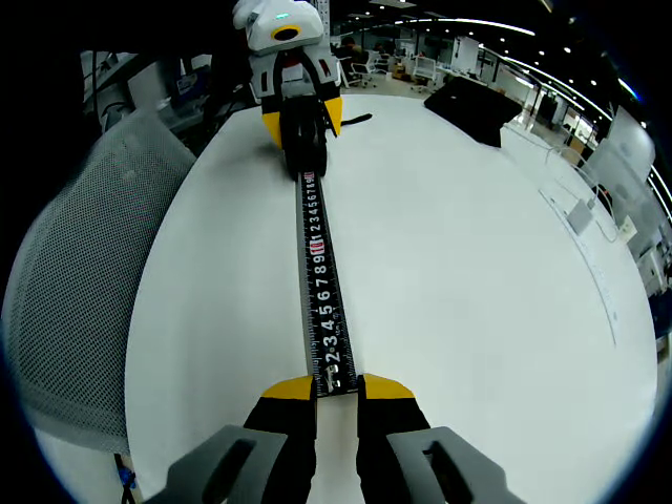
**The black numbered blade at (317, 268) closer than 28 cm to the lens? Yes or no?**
yes

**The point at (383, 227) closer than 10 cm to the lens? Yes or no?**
no

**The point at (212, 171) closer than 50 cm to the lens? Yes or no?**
yes

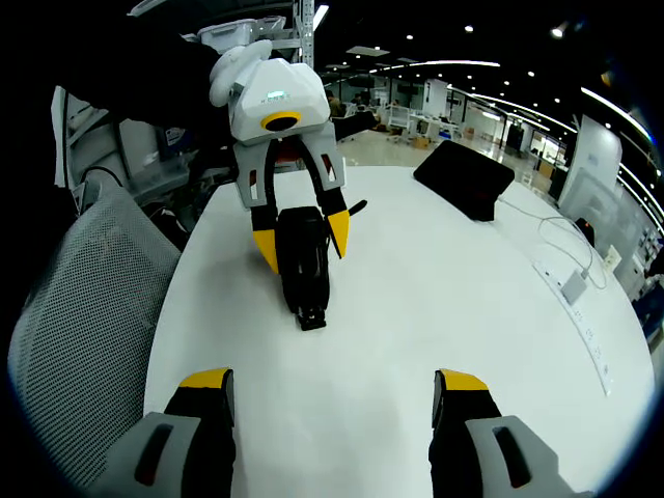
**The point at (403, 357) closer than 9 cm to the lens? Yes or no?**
no

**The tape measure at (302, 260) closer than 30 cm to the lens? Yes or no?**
yes

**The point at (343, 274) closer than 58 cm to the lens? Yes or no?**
yes

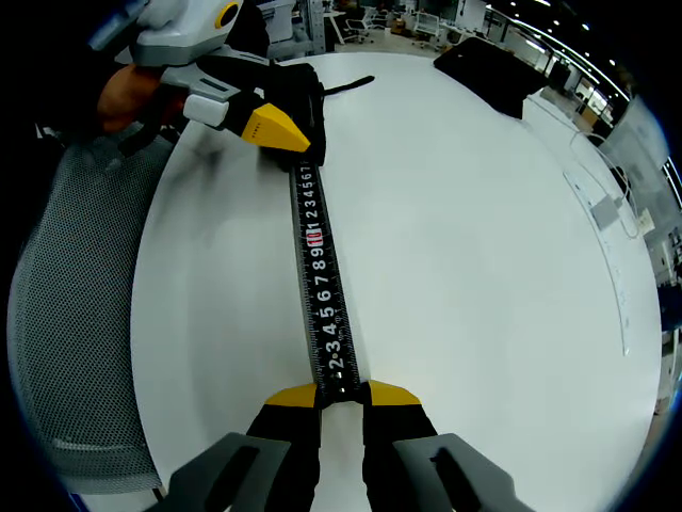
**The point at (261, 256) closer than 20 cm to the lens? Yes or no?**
yes

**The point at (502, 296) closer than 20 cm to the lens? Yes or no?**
yes

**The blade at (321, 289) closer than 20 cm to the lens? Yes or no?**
yes

